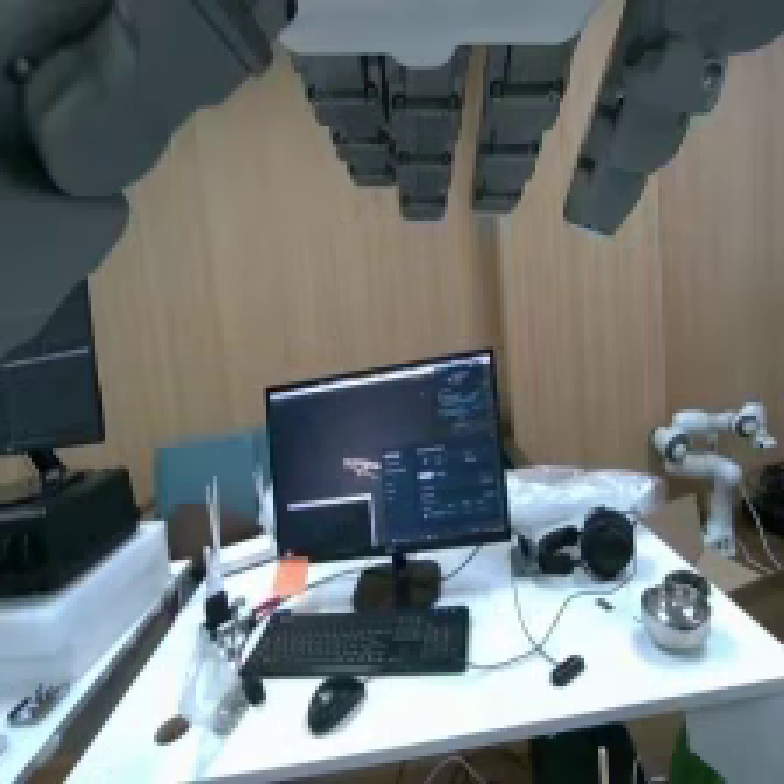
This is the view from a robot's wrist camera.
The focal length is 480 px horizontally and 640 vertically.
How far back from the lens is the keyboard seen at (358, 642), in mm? 965 mm or so.
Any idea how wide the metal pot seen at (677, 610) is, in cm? It measures about 10.8 cm.
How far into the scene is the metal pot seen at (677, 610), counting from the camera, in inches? Close to 33.2 in.
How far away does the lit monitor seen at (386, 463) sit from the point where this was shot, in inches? The depth is 43.7 in.
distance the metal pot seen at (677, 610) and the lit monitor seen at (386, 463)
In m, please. Looks like 0.608 m.
